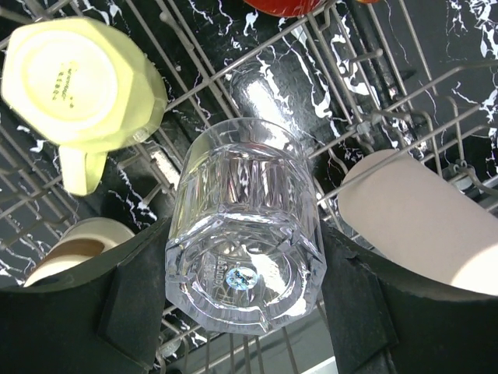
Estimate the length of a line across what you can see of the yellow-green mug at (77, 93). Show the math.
True span ≈ 7.2 cm
Opposite edges: (32, 125), (141, 50)
Span in the image = √((141 - 32)² + (125 - 50)²) = 132 px
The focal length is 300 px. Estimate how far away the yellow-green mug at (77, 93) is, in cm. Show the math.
Distance = focal length × true span / span in the image = 300 × 7.2 / 132 = 16.4 cm
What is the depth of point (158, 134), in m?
0.31
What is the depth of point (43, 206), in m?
0.33
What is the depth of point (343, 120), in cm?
32.0
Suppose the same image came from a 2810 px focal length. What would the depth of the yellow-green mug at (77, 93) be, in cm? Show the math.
Distance = focal length × true span / span in the image = 2810 × 7.2 / 132 = 153.3 cm
